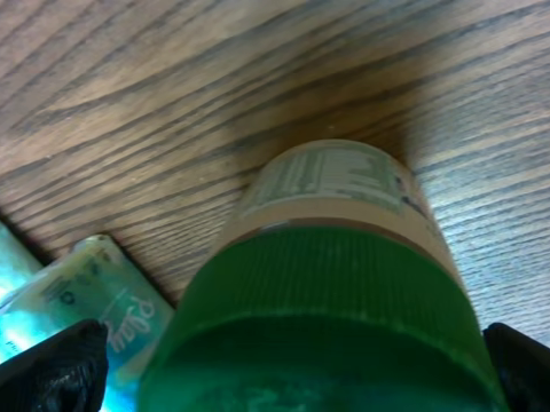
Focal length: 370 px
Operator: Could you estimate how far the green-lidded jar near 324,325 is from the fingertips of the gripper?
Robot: Roughly 4.6 centimeters
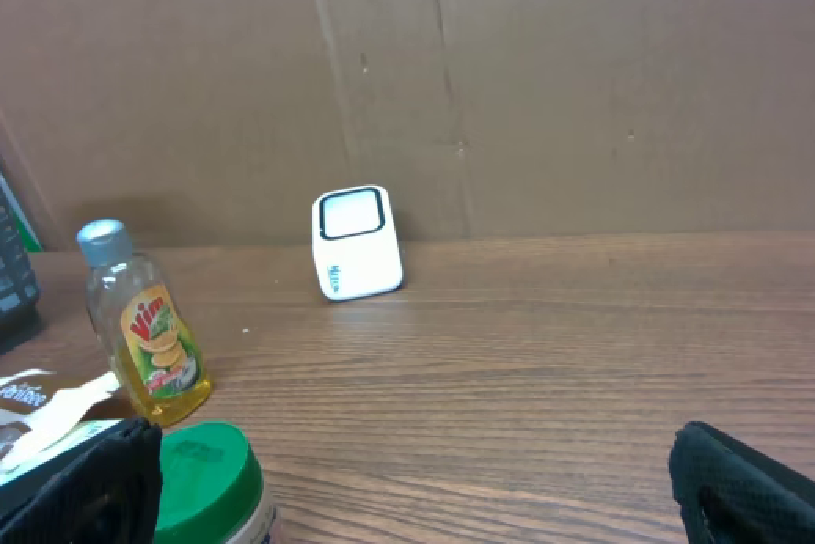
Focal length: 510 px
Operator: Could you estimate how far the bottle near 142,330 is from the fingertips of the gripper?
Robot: Roughly 35.5 centimeters
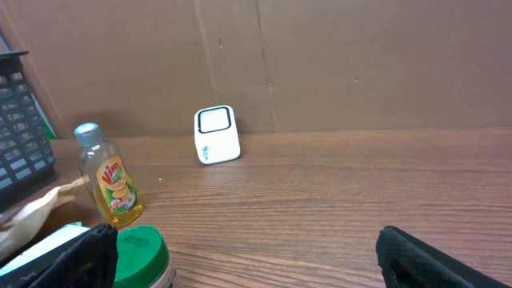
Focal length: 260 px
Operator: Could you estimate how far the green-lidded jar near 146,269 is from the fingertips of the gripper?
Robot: Roughly 17.8 centimeters
